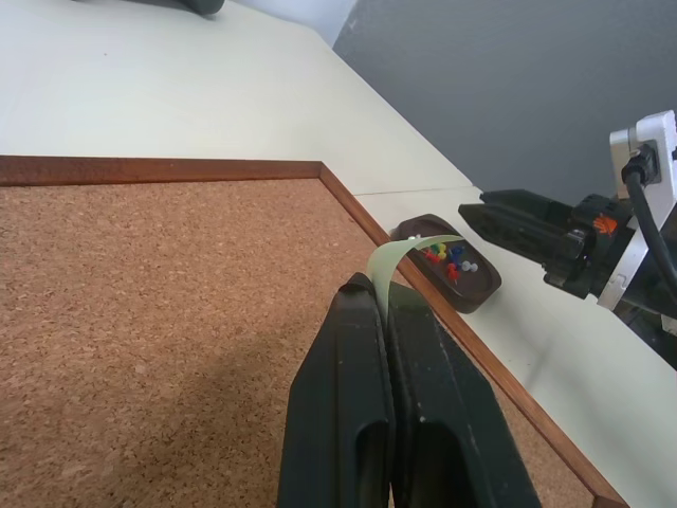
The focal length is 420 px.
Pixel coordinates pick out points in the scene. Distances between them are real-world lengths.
[INFO] pixel (x=409, y=231)–pixel (x=657, y=17) distance: 19.1 inches
[INFO] lens-to-pixel (x=409, y=231) distance: 12.8 inches
[INFO] distance between pixel (x=248, y=420) and pixel (x=420, y=184): 13.8 inches
[INFO] lens-to-pixel (x=248, y=420) distance: 5.9 inches
[INFO] camera range to pixel (x=538, y=262): 10.9 inches
[INFO] distance between pixel (x=619, y=140) and pixel (x=440, y=286): 5.5 inches
[INFO] pixel (x=440, y=286) range from camera: 11.9 inches
[INFO] pixel (x=420, y=184)/pixel (x=619, y=140) closer to camera: Pixel (x=619, y=140)
